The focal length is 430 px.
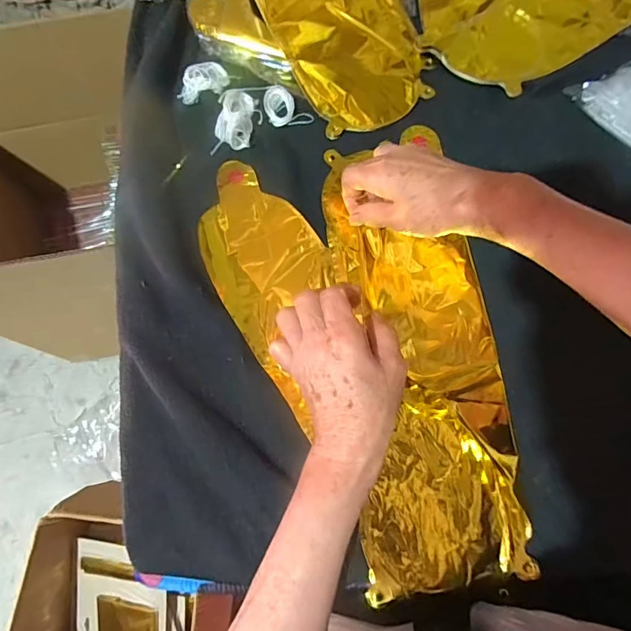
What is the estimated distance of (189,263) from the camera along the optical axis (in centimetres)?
39.8

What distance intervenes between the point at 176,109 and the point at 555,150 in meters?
0.391

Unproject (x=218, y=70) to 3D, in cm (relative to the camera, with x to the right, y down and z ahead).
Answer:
(-10.3, -25.9, 45.8)

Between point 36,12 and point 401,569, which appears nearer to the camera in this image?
point 401,569

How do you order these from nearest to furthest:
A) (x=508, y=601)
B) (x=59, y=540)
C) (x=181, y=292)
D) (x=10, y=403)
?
(x=181, y=292) → (x=508, y=601) → (x=59, y=540) → (x=10, y=403)

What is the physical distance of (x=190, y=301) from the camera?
392 millimetres

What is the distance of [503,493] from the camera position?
0.334 metres

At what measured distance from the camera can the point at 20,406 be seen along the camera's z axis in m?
1.071

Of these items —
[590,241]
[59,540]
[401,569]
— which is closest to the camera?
[590,241]

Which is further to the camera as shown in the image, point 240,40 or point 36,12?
point 36,12

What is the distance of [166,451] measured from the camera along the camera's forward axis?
358 mm

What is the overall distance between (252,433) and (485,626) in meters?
0.307

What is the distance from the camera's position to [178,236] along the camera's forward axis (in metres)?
0.404

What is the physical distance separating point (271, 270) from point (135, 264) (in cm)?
12.8

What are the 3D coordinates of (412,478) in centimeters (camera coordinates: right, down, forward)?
(7.9, 13.2, 35.1)

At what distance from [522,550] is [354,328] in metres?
0.206

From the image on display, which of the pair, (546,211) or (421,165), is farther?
(421,165)

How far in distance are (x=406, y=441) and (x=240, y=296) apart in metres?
0.190

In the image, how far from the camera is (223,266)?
390 millimetres

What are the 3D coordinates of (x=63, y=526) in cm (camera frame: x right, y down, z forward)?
(-44.0, 36.9, 75.7)

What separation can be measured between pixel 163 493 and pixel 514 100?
1.633 ft

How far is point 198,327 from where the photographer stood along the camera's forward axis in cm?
38.7

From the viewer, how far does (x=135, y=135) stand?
43.7cm
